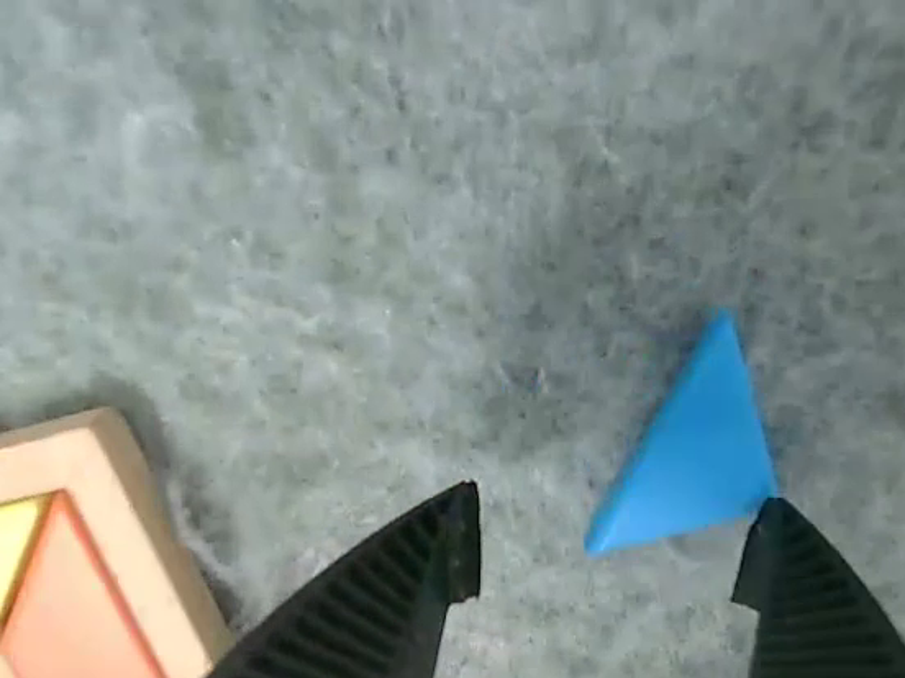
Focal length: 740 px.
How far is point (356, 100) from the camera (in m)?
0.113
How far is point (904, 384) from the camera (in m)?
0.125
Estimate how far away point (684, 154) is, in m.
0.114
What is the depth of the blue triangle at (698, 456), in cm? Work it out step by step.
True size ≈ 2.3 cm
Edges: (647, 427), (767, 497)
Apparent size = √((767 − 647)² + (497 − 427)²) = 139 px
Distance from the camera = focal length × true size / apparent size = 740 × 2.3 / 139 = 12.2 cm
